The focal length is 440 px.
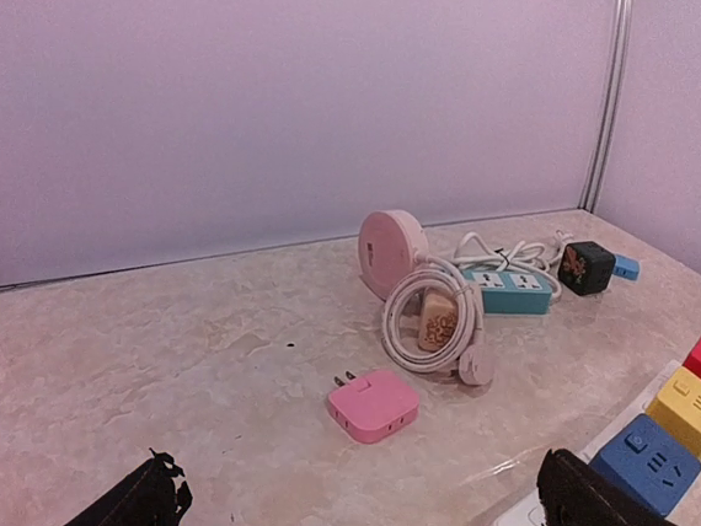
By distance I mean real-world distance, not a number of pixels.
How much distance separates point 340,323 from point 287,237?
226 mm

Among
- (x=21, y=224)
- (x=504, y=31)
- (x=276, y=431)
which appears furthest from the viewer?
(x=504, y=31)

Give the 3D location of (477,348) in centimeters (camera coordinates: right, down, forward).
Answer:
(11.1, 7.4, 36.2)

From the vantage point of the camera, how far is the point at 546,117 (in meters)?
0.759

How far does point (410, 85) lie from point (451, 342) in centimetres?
41.5

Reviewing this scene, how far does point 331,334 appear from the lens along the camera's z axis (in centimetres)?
43.4

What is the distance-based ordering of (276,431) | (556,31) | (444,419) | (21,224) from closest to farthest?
(276,431), (444,419), (21,224), (556,31)

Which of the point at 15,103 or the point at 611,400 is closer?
the point at 611,400

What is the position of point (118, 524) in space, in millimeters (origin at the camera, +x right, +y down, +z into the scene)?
(-46, 51, 66)

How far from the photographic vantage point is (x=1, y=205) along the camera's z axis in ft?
1.414

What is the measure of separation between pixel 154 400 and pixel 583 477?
1.134ft

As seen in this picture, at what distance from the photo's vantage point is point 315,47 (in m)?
0.529

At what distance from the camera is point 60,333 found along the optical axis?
1.291ft

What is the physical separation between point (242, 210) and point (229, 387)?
29.8 cm

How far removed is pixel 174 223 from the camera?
21.77 inches

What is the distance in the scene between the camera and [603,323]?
0.476m

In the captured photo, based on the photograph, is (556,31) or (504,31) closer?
(504,31)

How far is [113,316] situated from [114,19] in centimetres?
34.9

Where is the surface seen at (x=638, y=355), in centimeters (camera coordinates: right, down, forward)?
(33.3, 10.6, 41.8)

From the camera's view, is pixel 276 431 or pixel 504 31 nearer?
pixel 276 431

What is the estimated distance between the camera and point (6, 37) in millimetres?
350

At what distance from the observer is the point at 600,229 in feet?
2.544

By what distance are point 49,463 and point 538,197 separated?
0.907 meters
